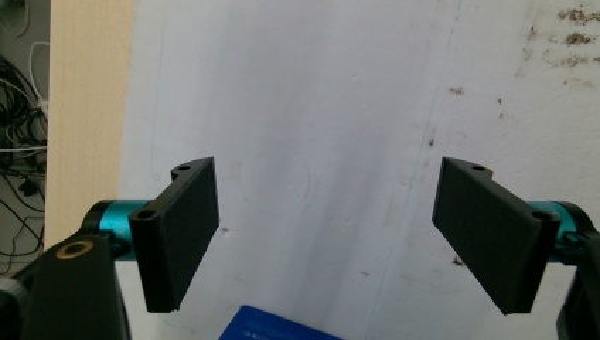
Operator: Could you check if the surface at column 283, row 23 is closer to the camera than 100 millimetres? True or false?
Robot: False.
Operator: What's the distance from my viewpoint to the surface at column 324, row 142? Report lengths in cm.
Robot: 19.2 centimetres.
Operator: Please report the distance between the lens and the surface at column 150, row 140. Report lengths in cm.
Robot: 22.0 centimetres.
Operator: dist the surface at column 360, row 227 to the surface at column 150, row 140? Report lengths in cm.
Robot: 15.8 centimetres.
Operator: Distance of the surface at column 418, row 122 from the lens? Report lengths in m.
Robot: 0.179 metres.
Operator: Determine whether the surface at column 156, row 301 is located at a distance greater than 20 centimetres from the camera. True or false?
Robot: False.
